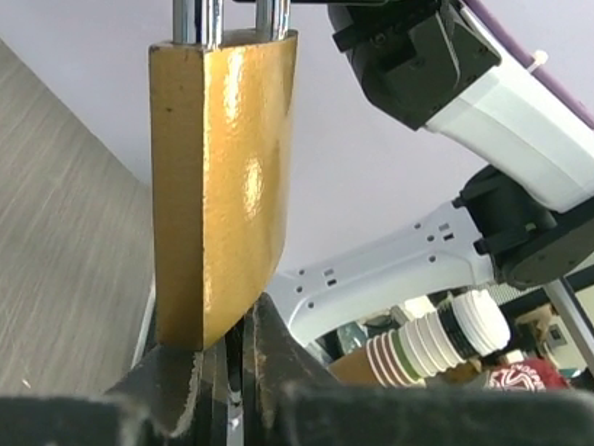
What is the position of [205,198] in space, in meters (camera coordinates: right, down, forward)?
(-0.015, -0.004, 0.090)

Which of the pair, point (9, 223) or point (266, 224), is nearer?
point (266, 224)

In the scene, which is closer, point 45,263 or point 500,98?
point 500,98

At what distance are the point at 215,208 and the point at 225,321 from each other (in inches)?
0.98

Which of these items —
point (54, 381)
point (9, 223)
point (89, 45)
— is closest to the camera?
point (54, 381)

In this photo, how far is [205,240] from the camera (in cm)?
9.3

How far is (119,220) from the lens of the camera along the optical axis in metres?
0.66

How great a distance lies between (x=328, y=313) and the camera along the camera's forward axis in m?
0.50

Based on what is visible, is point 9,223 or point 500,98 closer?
point 500,98

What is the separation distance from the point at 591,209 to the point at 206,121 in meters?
0.40

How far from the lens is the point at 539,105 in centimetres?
35.6

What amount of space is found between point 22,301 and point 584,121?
0.46 metres

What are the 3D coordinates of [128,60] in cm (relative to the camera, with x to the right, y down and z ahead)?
(-20.8, -20.0, 68.7)

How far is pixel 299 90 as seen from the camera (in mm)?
731

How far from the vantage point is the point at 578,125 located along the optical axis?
0.39m

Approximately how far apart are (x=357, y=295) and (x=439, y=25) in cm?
27.9

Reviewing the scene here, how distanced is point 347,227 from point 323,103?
21.0cm

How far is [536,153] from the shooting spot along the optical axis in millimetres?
385

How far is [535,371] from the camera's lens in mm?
2465

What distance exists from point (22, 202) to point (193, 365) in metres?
0.51

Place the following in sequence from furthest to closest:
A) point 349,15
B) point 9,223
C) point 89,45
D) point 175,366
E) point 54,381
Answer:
point 89,45, point 9,223, point 54,381, point 349,15, point 175,366

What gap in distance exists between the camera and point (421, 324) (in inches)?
34.26

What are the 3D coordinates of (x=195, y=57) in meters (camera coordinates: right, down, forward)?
(-0.015, -0.024, 0.082)
